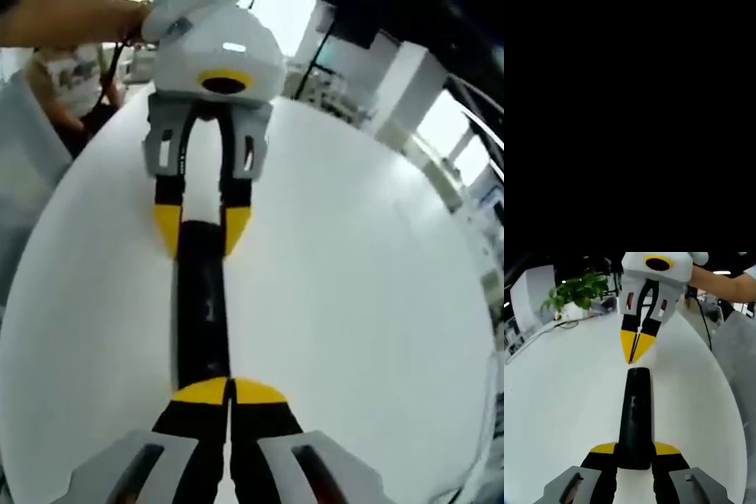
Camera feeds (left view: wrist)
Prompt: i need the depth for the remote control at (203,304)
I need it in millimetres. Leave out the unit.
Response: 154

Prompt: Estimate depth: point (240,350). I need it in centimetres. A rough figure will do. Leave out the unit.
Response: 16

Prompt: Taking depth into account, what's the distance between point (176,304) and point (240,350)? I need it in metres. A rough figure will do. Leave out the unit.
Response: 0.06

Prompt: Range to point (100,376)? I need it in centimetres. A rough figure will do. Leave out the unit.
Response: 11

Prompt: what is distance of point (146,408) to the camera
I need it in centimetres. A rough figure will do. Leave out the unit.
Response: 11

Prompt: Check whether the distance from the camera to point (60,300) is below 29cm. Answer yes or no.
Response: yes

